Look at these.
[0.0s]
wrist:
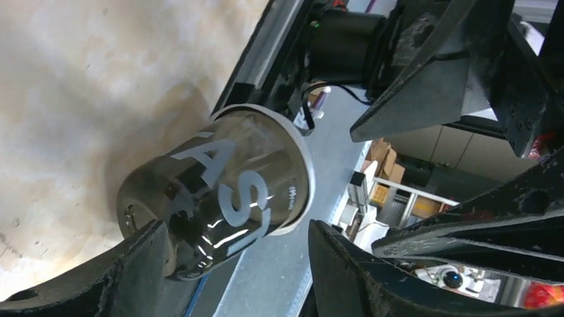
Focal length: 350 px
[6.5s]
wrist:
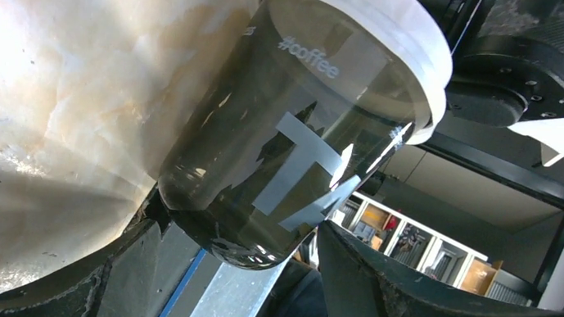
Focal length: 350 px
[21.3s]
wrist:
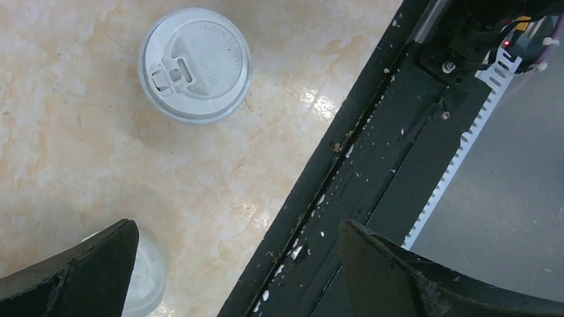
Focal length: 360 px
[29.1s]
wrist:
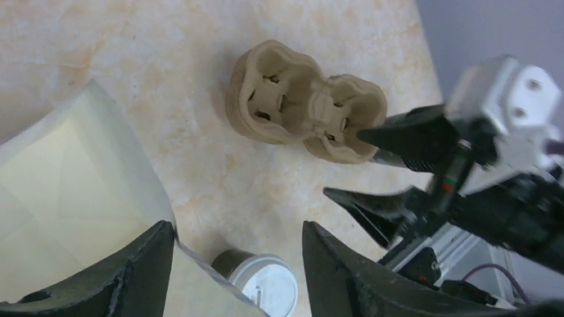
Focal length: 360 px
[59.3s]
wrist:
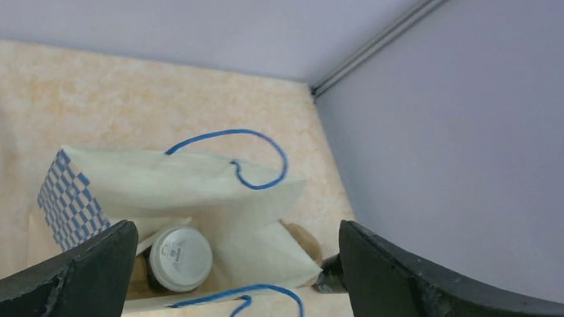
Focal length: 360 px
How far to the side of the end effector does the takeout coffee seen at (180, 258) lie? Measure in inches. left by 3.1 inches
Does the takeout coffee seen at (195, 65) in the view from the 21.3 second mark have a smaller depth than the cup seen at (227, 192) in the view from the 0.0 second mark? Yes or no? no
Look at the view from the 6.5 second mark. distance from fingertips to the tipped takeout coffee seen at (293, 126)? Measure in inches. around 2.3 inches
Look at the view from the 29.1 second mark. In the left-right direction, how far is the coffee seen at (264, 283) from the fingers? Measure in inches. right by 1.2 inches
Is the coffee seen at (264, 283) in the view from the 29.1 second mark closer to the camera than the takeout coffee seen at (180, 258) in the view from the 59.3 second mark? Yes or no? yes
